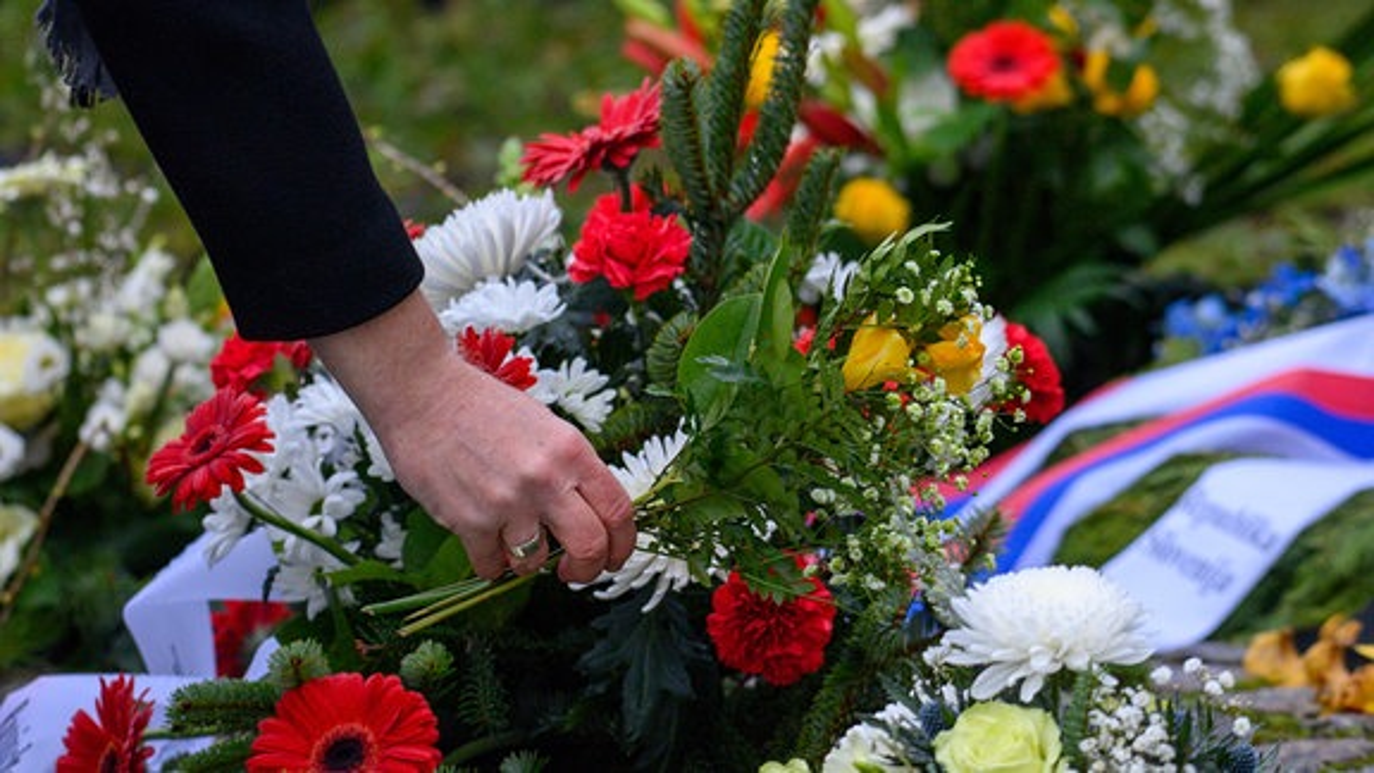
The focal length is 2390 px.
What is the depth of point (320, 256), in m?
1.219
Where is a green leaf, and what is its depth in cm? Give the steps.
Pixel: (714, 351)
Edges: (702, 428), (745, 294)
Apparent size = √((745 - 702)² + (428 - 294)²) = 141 px
Physical size ≈ 7.7 cm
Depth = focal length × physical size / apparent size = 2390 × 7.7 / 141 = 130.5 cm
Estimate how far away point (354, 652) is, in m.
1.448
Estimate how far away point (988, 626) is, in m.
1.248
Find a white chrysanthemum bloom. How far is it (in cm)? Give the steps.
Pixel: (1043, 628)
Edges: (945, 640), (1143, 614)
Apparent size = √((1143 - 945)² + (640 - 614)²) = 200 px
Physical size ≈ 10.4 cm
Depth = focal length × physical size / apparent size = 2390 × 10.4 / 200 = 124.3 cm
